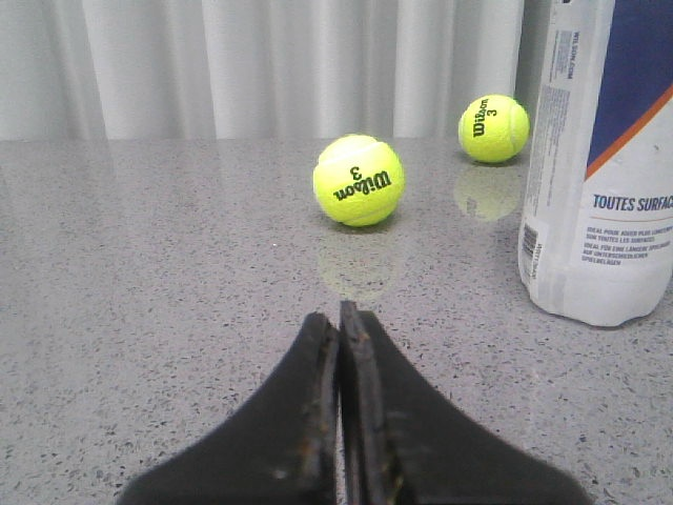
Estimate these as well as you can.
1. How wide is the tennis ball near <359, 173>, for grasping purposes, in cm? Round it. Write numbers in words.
six centimetres
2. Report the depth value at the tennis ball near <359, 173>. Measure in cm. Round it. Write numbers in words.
thirty-six centimetres
